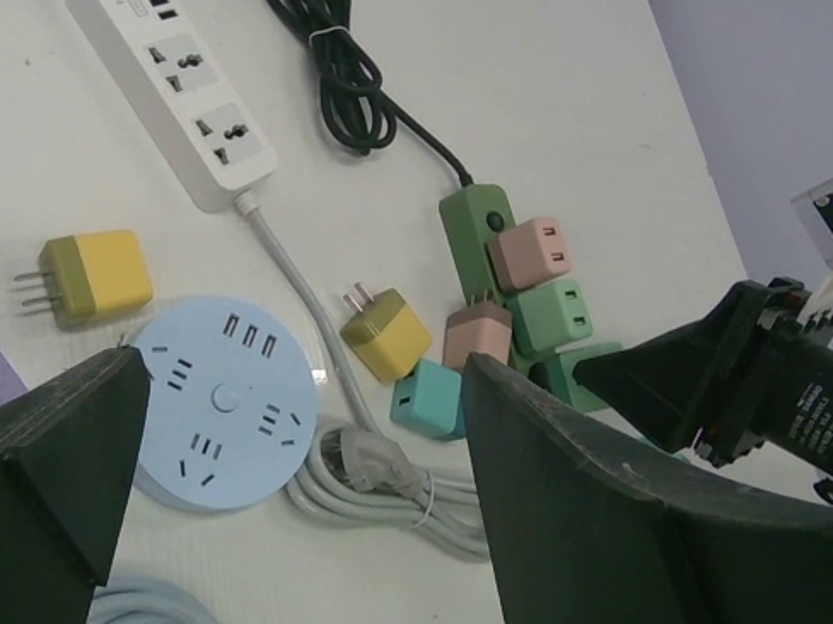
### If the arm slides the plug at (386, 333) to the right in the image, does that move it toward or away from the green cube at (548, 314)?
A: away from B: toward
B

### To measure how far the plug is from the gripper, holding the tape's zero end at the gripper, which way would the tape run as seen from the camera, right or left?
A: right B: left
A

